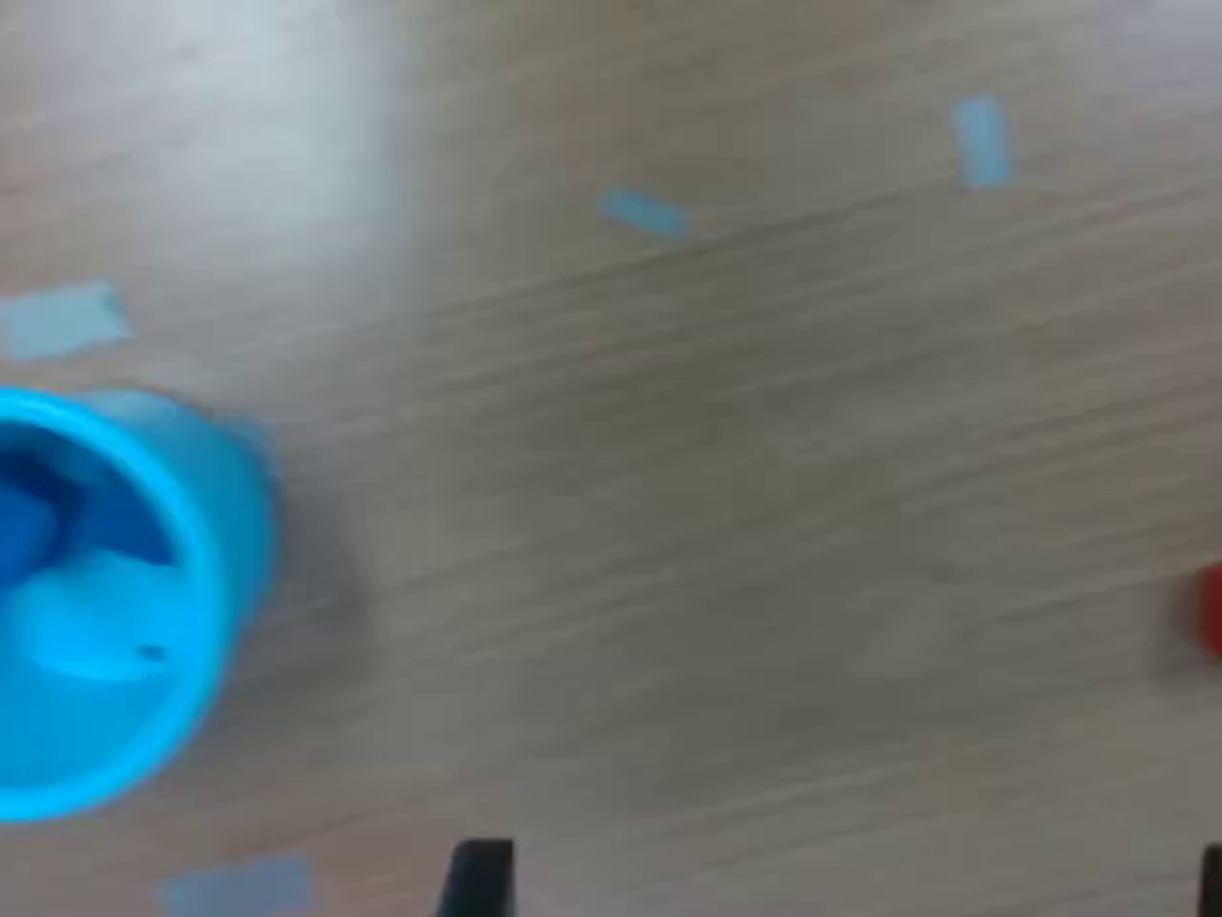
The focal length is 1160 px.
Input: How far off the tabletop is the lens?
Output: It's 32.4 cm up.
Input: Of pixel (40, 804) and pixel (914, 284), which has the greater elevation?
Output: It's pixel (40, 804).
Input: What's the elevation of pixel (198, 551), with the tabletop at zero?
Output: Its height is 7.8 cm.
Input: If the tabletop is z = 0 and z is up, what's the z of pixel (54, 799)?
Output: Its height is 7.2 cm.
